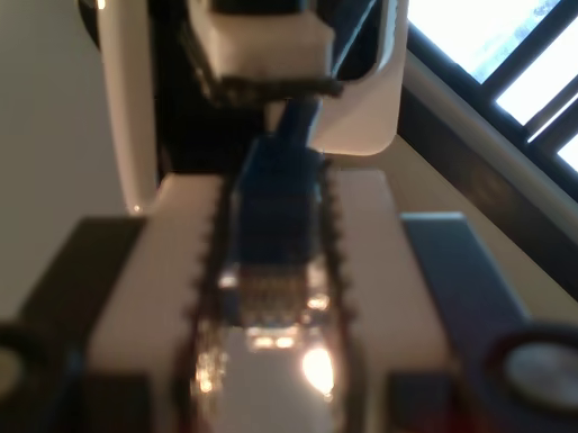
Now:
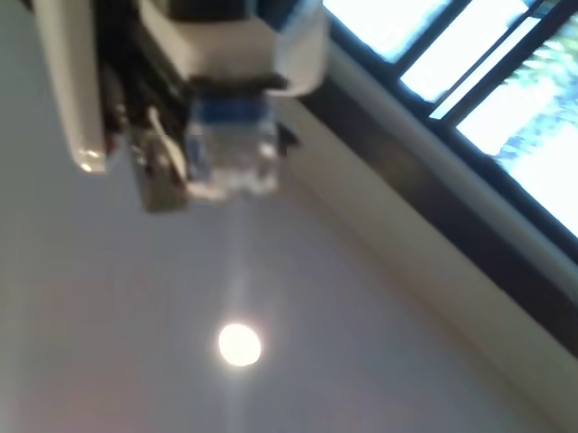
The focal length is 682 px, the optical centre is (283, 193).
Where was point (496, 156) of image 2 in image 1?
out of view
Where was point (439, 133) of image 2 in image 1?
[532, 156]
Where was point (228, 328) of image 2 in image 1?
[309, 353]
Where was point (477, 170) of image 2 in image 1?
[575, 197]
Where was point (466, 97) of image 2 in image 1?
[562, 119]
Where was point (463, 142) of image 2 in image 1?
[560, 166]
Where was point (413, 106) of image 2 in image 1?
[504, 128]
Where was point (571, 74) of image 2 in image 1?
out of view
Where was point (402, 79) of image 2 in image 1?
[494, 100]
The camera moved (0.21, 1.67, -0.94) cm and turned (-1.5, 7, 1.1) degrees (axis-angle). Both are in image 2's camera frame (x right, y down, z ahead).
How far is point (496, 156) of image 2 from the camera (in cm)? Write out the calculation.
In image 1: out of view, so can't triangulate
Estimated depth ≈ 325.5 cm
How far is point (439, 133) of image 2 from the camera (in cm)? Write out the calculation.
In image 1: (532, 156)
Lens distortion: small
With the camera's turn undone = (532, 156) rotated by (1.5, -7, -1.1) degrees = (441, 136)
Parallax in y = 136 - 133 = 3 px, too small to triangulate
Estimated depth ≈ 328.9 cm
